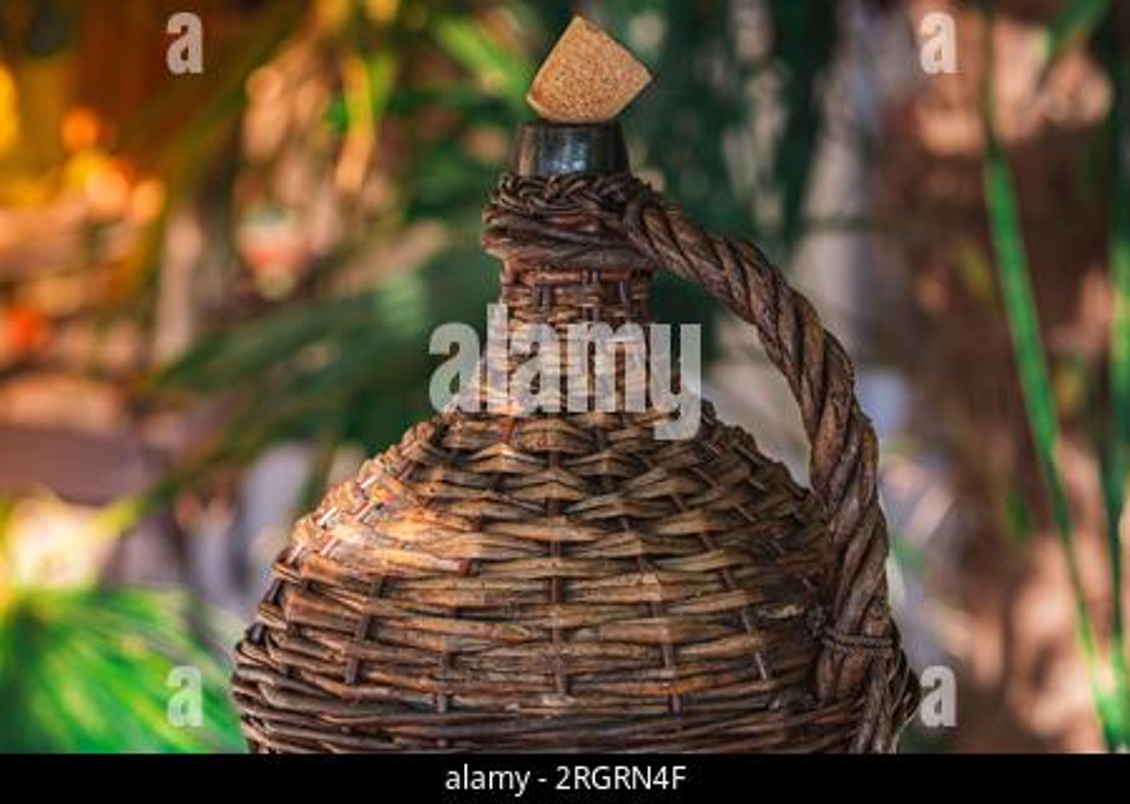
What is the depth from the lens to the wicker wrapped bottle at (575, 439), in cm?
111.0
